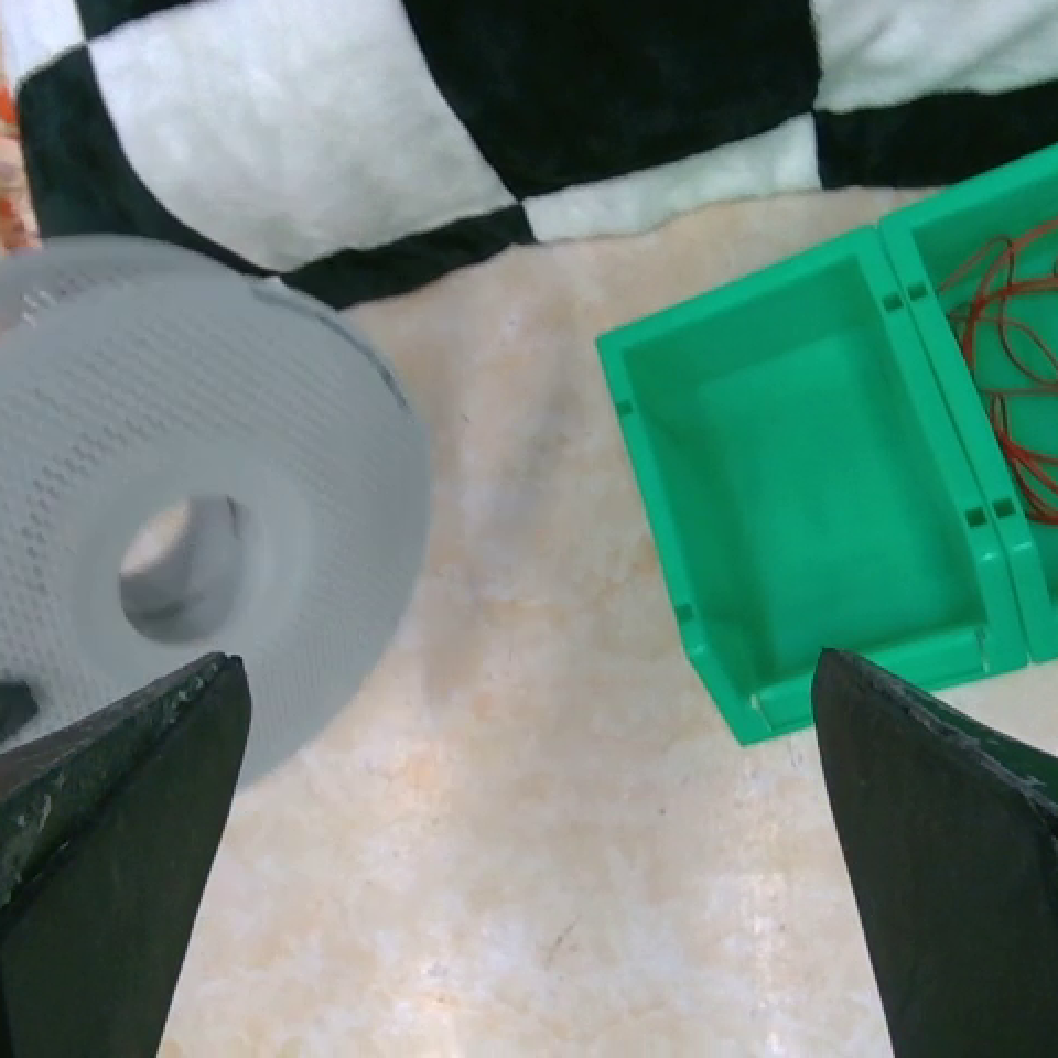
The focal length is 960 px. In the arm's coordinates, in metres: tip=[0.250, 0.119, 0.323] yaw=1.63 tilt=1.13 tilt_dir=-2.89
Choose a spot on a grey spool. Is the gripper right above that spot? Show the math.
Grey spool: pixel (109, 384)
Spot straight below the gripper: (780, 722)
Offset right in the image ≈ -0.159 m
Offset up in the image ≈ 0.092 m
Image right, in the arm's axes = (cos(yaw), sin(yaw)) = (cos(1.63), sin(1.63)) = (-0.059, 0.998)
Image up, in the arm's axes = (-sin(yaw), cos(yaw)) = (-0.998, -0.059)
Move = offset right × image right + offset up × image up = -0.159 × (-0.059, 0.998) + 0.092 × (-0.998, -0.059) = (-0.082, -0.164) m
New position = tip + move = (0.250, 0.119) + (-0.082, -0.164) = (0.168, -0.045) m
Distance to move = √((-0.082)² + (-0.164)²) = 0.183 m
Lined up (within 0.02 m)? 0.183 ≥ 0.02, so no
